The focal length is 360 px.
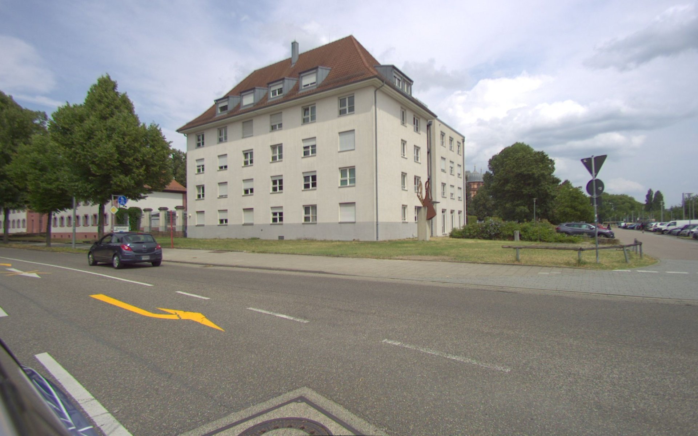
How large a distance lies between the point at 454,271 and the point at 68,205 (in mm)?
30970

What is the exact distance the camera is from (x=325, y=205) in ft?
94.6

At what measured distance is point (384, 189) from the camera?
27846 millimetres

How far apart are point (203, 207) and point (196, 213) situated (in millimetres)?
1541

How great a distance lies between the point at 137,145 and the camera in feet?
81.2

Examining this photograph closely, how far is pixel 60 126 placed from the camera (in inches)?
855

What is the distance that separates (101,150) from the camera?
2312 cm

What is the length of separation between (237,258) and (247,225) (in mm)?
16064

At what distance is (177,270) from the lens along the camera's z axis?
46.2 ft

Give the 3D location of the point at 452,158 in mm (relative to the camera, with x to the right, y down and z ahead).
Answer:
(12536, -6481, 41877)

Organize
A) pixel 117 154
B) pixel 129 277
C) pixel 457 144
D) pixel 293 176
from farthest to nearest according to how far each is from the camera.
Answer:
pixel 457 144 > pixel 293 176 > pixel 117 154 > pixel 129 277

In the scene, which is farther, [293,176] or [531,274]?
[293,176]

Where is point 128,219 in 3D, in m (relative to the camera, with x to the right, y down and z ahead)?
(-27.32, 0.41, 46.08)

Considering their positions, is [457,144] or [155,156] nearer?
[155,156]

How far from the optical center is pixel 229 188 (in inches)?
1400

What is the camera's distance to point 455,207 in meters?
42.1

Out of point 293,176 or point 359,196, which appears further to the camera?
point 293,176

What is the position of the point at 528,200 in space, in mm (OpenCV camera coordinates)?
(37500, -3318, 73622)

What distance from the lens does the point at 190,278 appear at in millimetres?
11782

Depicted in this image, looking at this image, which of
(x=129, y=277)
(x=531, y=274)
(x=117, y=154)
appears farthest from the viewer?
(x=117, y=154)

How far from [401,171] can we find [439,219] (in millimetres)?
9644

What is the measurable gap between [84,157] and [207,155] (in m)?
16.4

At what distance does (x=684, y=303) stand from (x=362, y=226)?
814 inches
